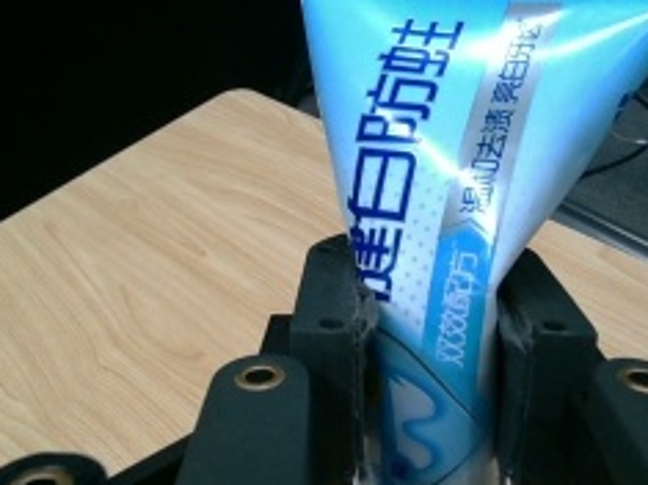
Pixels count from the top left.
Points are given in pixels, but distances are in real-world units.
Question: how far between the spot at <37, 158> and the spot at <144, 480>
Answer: roughly 80.1 centimetres

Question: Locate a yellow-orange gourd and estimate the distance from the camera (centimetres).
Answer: I can't tell, because I don't see any yellow-orange gourd.

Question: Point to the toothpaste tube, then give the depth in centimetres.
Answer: <445, 194>, 8.2 centimetres

